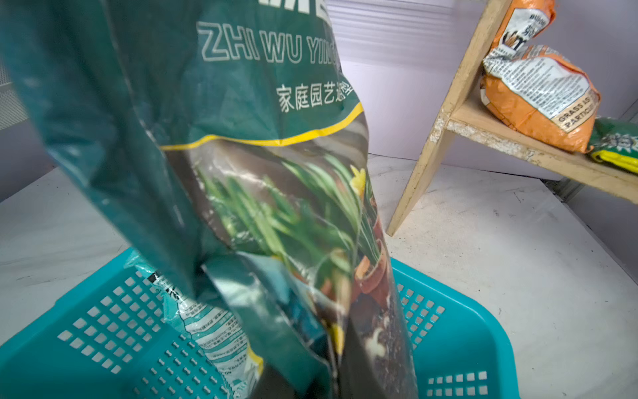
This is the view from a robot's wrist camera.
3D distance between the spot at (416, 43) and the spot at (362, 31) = 109 millimetres
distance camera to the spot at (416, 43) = 438 millimetres
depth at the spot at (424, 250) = 395 millimetres
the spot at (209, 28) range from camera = 66 millimetres
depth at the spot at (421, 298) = 247 millimetres
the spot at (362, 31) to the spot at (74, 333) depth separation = 248 millimetres
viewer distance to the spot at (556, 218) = 487 millimetres
